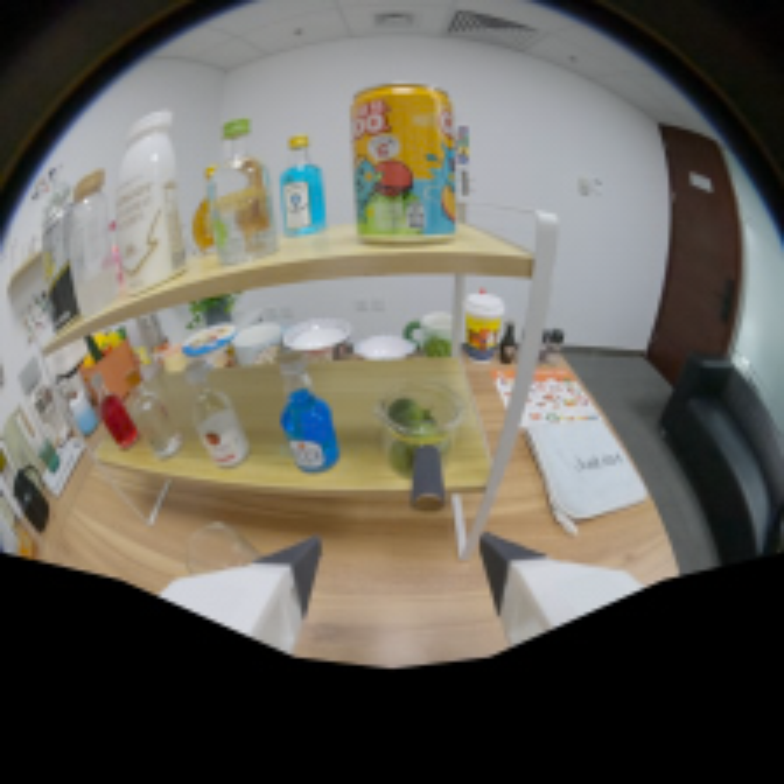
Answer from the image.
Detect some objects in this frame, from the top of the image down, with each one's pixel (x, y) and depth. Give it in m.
1. yellow beverage can: [404, 176], 0.115 m
2. clear glass bottle: [243, 201], 0.126 m
3. blue glass bottle: [302, 208], 0.209 m
4. white bowl: [313, 334], 0.655 m
5. white bowl: [253, 341], 0.644 m
6. white bowl: [376, 348], 0.674 m
7. two-tier shelf rack: [351, 390], 0.337 m
8. clear glass bottle: [148, 411], 0.221 m
9. blue glass bottle: [306, 418], 0.213 m
10. clear glass bottle: [215, 421], 0.215 m
11. glass pot with handle: [421, 421], 0.216 m
12. white drawstring pouch: [586, 474], 0.382 m

